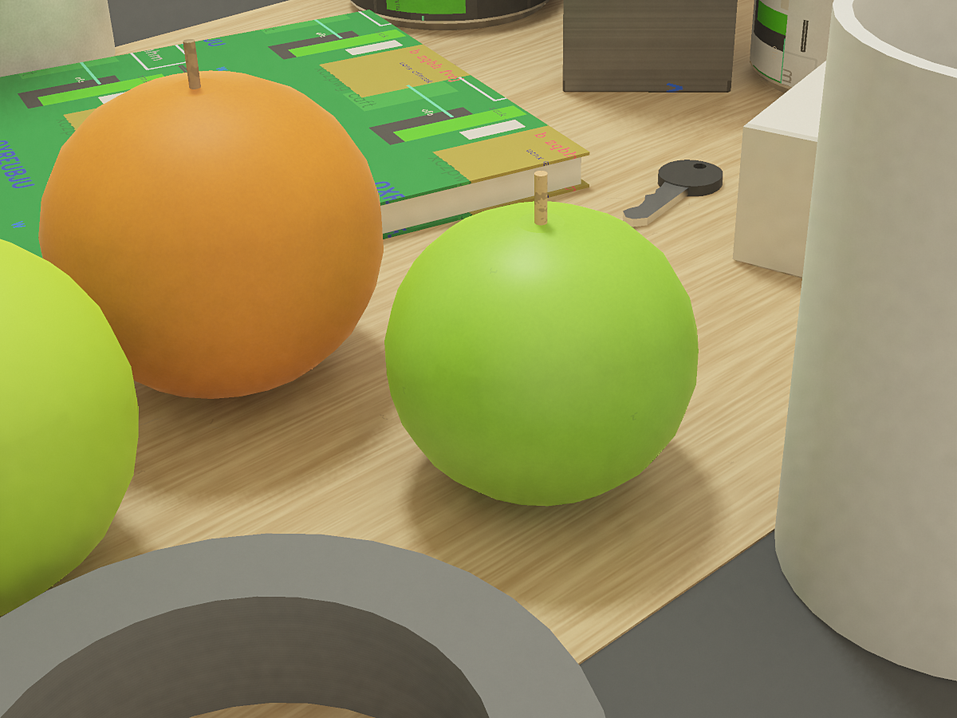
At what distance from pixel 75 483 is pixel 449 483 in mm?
84

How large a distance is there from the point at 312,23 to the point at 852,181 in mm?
340

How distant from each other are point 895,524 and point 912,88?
0.244 ft

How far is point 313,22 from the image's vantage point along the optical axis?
0.521 metres

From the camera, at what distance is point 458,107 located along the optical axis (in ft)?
1.460

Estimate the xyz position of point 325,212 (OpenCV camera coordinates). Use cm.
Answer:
(-3.2, -3.1, 29.2)

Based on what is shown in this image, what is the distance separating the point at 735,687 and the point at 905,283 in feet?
0.254

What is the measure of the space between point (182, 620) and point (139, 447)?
8.7 cm

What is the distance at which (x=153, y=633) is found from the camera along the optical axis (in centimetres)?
22.7

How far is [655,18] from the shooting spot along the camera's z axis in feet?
1.538

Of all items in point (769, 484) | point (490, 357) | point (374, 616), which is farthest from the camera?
point (769, 484)

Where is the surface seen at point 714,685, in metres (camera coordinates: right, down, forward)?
(0.041, 0.057, 0.243)

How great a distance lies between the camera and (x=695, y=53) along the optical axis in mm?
474

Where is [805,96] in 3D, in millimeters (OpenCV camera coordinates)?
(86, -69, 370)

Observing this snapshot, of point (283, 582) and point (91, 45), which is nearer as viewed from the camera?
point (283, 582)

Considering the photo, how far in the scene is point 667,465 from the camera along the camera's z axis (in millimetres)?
298

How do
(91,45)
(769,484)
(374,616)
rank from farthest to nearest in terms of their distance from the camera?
1. (91,45)
2. (769,484)
3. (374,616)

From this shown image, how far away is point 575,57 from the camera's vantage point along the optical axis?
0.478 meters

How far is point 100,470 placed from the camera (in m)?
0.244

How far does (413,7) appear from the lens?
1.766 ft

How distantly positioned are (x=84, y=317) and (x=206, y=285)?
0.039 metres

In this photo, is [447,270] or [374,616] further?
[447,270]

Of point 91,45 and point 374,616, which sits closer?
point 374,616
